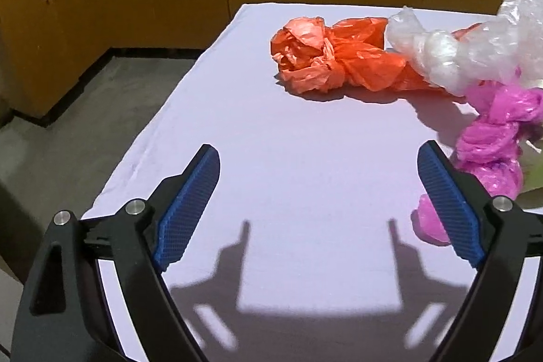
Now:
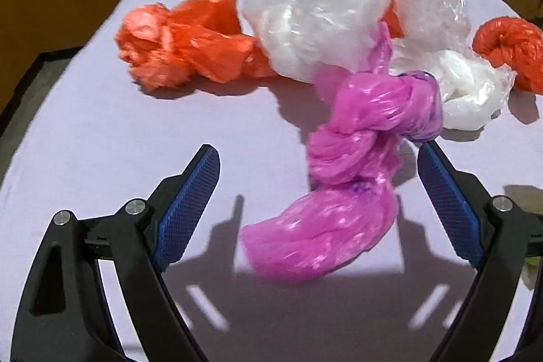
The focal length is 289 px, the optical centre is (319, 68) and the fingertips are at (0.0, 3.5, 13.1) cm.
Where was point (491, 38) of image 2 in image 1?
out of view
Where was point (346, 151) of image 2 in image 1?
[499, 136]
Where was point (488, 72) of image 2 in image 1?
out of view
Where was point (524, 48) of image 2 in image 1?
out of view
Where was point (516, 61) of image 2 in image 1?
out of view
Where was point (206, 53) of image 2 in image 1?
[369, 64]
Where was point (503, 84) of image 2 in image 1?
out of view
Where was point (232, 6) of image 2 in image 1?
[383, 29]
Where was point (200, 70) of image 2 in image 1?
[356, 78]
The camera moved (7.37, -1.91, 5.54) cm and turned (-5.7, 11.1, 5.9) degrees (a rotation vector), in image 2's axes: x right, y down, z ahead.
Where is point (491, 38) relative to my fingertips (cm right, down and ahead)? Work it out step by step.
Match in image 1: out of view, so can't triangulate
Depth by eye ≈ 23.6 cm
Right of the camera ≈ 16.1 cm
Down from the camera ≈ -2.9 cm
Offset = (right, down, depth) - fingertips = (16.1, -2.9, 23.6) - (0.0, 3.5, 13.1) = (16.1, -6.4, 10.5) cm
If I closed now, would that point be between the fingertips? no
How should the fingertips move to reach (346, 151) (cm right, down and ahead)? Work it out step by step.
Match in image 1: (499, 136)
Lens distortion: too large to triangulate
Depth by eye ≈ 12.0 cm
Right of the camera ≈ 1.2 cm
Down from the camera ≈ 3.6 cm
Offset = (right, down, depth) - fingertips = (1.2, 3.6, 12.0) - (0.0, 3.5, 13.1) = (1.2, 0.1, -1.1) cm
If I closed now, would that point be between the fingertips? yes
